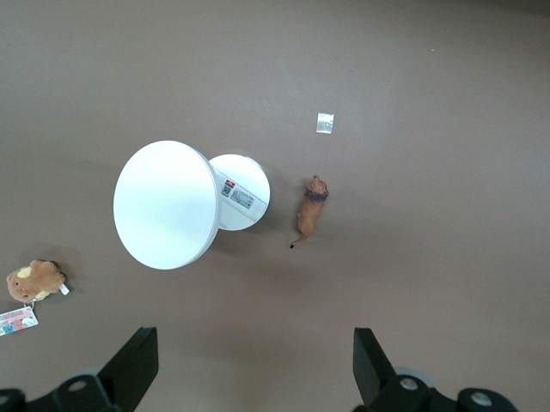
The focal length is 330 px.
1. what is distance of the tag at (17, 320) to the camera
About 58.1cm.
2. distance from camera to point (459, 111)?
It's roughly 51.4cm from the lens.
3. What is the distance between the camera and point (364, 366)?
12.9cm or so.
